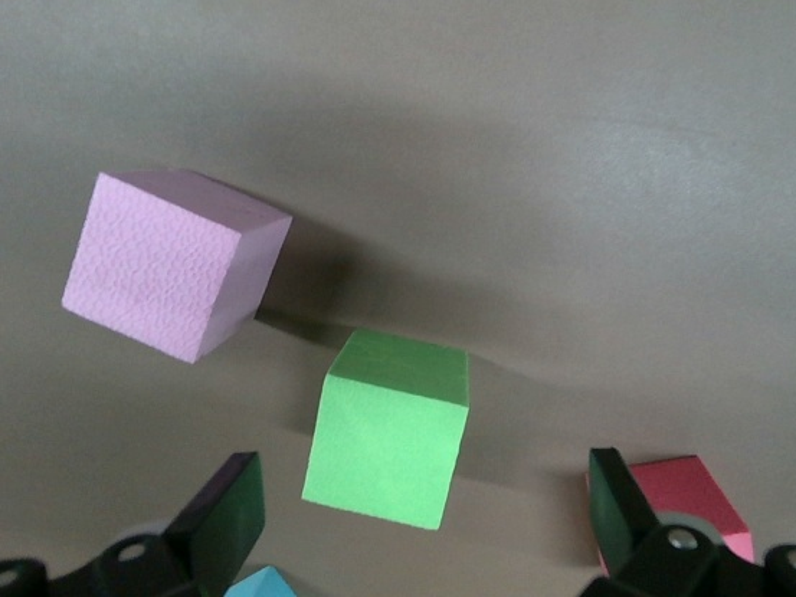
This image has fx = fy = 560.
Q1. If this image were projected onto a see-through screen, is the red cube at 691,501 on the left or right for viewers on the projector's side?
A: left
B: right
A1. B

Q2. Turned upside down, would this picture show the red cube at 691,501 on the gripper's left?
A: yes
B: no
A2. A

